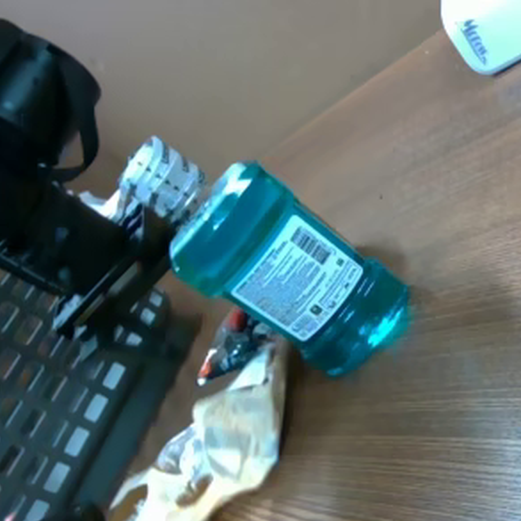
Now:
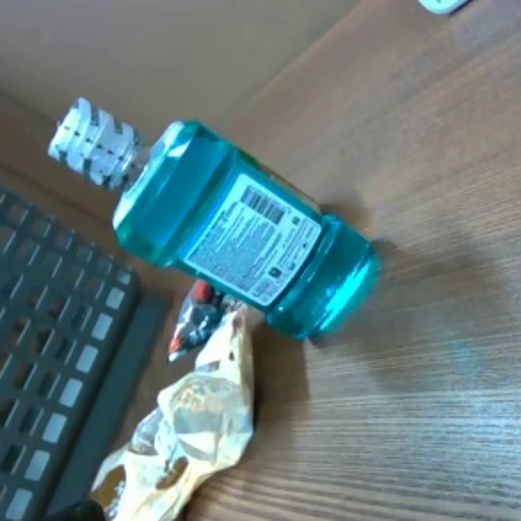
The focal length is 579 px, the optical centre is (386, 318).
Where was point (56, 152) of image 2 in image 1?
[126, 184]
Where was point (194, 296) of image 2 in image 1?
[228, 324]
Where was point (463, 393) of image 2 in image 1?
[495, 442]
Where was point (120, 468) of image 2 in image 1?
[141, 487]
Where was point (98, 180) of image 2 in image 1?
[161, 213]
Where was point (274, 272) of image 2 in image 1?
[315, 310]
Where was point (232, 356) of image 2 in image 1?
[266, 382]
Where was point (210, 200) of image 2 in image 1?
[263, 238]
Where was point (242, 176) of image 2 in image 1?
[294, 217]
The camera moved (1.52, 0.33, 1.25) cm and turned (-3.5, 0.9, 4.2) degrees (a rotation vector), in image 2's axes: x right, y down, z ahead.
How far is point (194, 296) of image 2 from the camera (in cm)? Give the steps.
Same point in image 1: (228, 324)
Lens distortion: small
Corrected for the turn = (228, 324) rotated by (3.5, -0.9, -4.2) degrees = (218, 301)
Parallax in x = 218 - 194 = 24 px
Pixels from centre = 218 - 386 = -168 px
Depth = (focal length * move right - pixels from centre * move ahead) / parallax = (579 * 1.52 - (-168) * 1.25) / 24 = (880.08 - (-210)) / 24 = 1090.08 / 24 = 45.4 cm
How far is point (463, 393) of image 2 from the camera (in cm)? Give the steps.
Same point in image 1: (495, 442)
Lens distortion: small
Corrected for the turn = (495, 442) rotated by (3.5, -0.9, -4.2) degrees = (492, 397)
Parallax in x = 492 - 463 = 29 px
Pixels from centre = 492 - 386 = 106 px
Depth = (focal length * move right - pixels from centre * move ahead) / parallax = (579 * 1.52 - 106 * 1.25) / 29 = (880.08 - 132.5) / 29 = 747.58 / 29 = 25.8 cm
